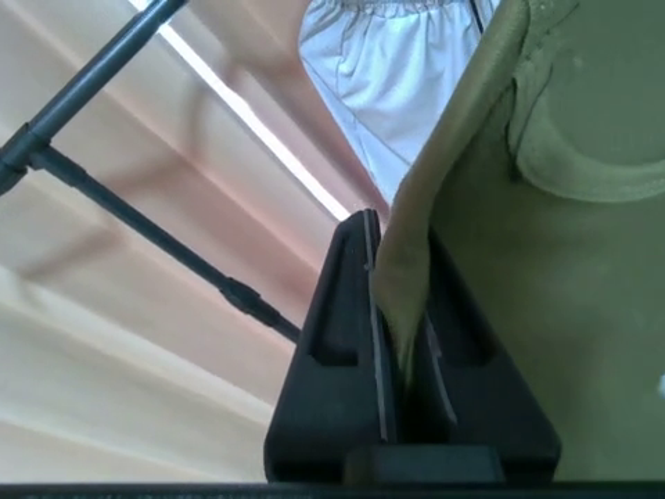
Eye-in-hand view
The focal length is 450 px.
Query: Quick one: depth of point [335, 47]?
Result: 61.2 centimetres
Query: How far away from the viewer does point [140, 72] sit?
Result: 62.2 centimetres
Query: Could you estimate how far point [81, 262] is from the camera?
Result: 73.0 centimetres
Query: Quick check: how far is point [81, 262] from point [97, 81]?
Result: 37.4 centimetres
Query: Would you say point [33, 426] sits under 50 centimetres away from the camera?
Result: no
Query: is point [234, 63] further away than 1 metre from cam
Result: no
